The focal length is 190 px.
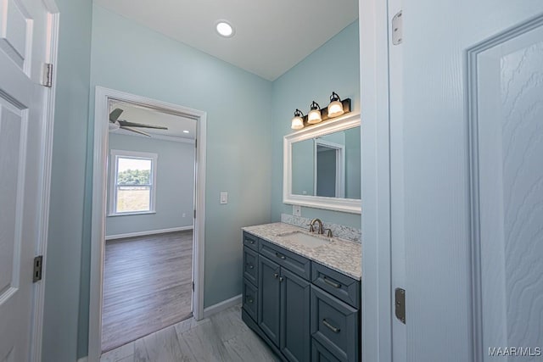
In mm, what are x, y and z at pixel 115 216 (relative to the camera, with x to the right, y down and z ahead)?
(-3717, 851, 4645)

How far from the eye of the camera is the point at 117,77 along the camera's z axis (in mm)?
1607

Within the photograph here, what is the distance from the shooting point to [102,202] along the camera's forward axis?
1.52 meters

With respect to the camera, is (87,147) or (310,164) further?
(310,164)

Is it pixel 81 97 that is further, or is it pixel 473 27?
pixel 81 97

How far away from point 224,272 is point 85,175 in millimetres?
1553

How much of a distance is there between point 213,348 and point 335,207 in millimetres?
1592

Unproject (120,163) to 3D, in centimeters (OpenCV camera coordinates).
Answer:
(-373, -44, 479)

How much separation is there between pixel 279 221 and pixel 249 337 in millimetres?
1156

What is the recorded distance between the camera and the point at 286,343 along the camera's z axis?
1.43m

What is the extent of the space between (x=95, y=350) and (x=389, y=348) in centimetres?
206

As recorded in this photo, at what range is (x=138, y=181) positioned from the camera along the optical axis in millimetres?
5055

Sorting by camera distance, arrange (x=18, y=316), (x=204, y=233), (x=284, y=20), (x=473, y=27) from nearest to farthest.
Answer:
(x=473, y=27) < (x=18, y=316) < (x=284, y=20) < (x=204, y=233)

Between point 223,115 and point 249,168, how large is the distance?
26.1 inches

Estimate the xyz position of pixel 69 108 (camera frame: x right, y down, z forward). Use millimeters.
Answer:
(-1214, -440, 1172)

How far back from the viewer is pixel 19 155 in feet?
2.37

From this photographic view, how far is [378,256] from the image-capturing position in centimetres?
60

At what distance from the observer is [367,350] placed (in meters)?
0.66

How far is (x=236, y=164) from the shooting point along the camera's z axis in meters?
2.28

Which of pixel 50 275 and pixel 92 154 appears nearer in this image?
pixel 50 275

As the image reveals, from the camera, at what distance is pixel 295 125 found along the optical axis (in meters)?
2.09

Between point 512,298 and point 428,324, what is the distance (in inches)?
6.8

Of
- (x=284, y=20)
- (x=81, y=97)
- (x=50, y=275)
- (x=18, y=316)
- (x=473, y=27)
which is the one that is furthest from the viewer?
(x=284, y=20)
